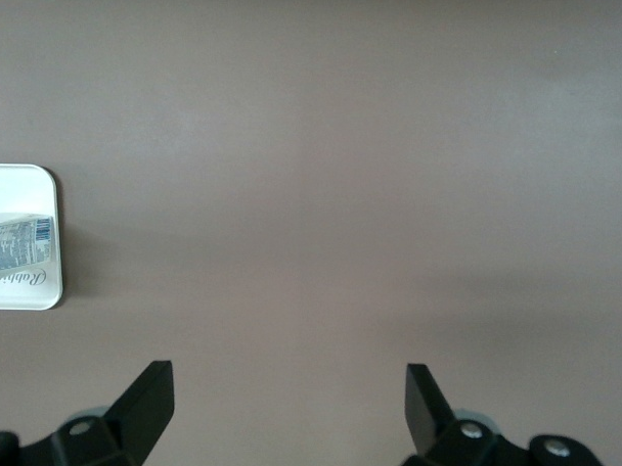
Check: the milk @ [20, 242] nearer than 34 cm to camera?
[A] Yes
[B] No
B
Point [569, 193] from the milk @ [20, 242], distance?
[A] 134.1 cm
[B] 77.4 cm
B
Give the depth of point [429, 143] relative to the camera.
[A] 84.5 cm
[B] 37.3 cm
[C] 127.1 cm
[D] 56.1 cm
D
What's the depth to point [310, 329]?
[A] 60.6 cm
[B] 33.0 cm
A
Give me the depth of point [134, 112].
[A] 57.3 cm
[B] 32.2 cm
[C] 10.2 cm
[D] 18.2 cm
A
